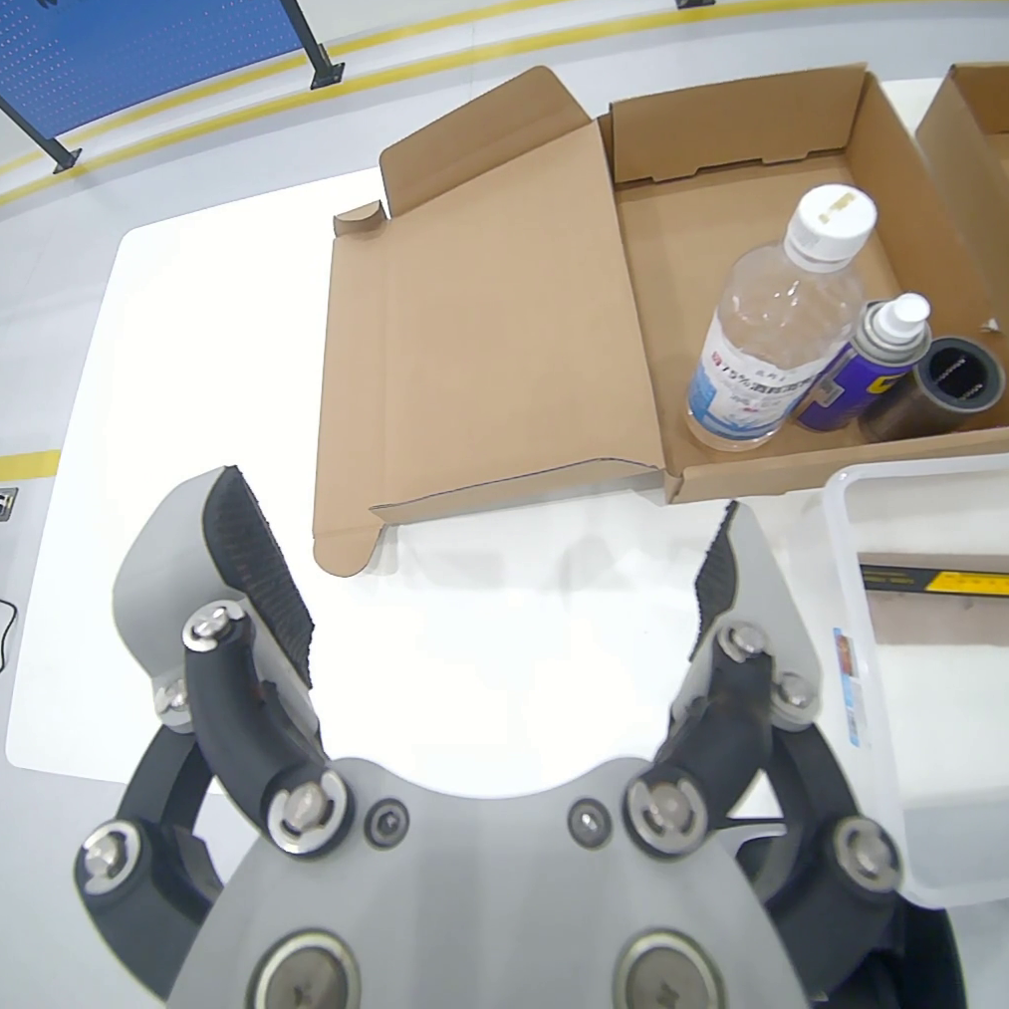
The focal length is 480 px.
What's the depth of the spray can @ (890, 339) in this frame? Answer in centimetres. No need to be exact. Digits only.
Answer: 24
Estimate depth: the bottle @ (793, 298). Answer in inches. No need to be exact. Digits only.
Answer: 8
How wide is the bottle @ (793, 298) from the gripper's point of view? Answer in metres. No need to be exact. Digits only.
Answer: 0.06
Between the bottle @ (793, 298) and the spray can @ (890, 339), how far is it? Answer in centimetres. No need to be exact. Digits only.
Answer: 8
